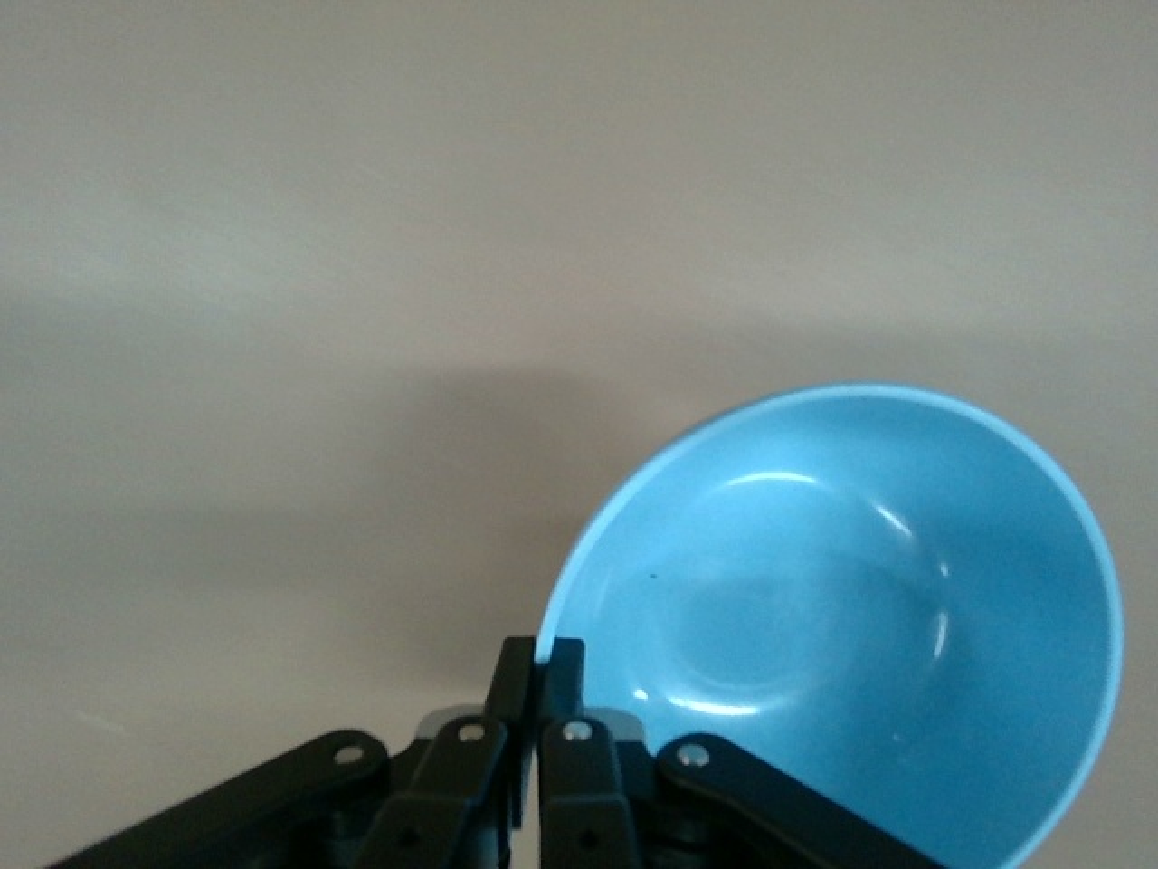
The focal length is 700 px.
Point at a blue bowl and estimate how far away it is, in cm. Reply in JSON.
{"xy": [854, 580], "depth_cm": 19.0}
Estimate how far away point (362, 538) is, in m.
0.290
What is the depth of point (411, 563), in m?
0.294
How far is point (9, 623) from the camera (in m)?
0.284
